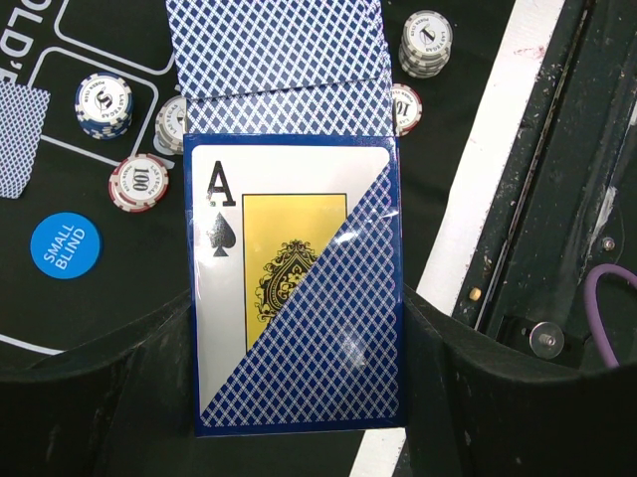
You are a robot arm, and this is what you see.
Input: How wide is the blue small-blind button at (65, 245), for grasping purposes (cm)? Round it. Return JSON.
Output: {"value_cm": 5}
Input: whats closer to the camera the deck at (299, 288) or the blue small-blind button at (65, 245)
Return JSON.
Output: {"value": "deck"}
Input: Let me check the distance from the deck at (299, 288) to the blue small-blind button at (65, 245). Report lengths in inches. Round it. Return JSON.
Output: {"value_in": 10}
